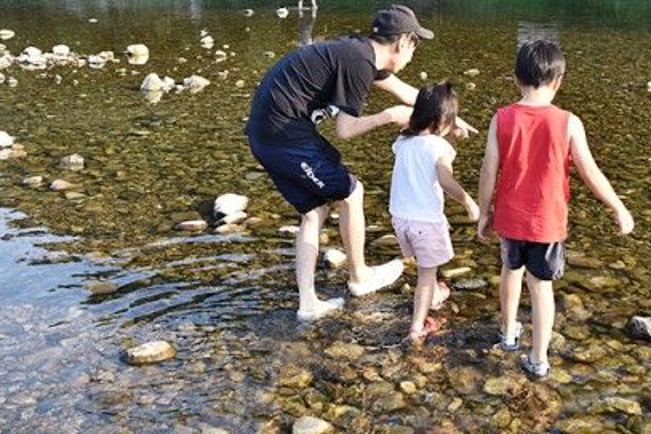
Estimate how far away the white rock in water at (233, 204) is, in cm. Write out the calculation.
Endpoints: (212, 206), (248, 206)
Actual span ≈ 31.7 cm
Apparent span = 248 - 212 = 36 px
Focal length ≈ 810 px
Distance = focal length * actual span / apparent span = 810 * 31.7 / 36 = 713.2 cm
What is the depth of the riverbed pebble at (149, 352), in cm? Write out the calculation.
Endpoints: (124, 357), (174, 348)
Actual span ≈ 29.9 cm
Apparent span = sqrt((174 - 124)^2 + (357 - 348)^2) = 51 px
Distance = focal length * actual span / apparent span = 810 * 29.9 / 51 = 474.9 cm
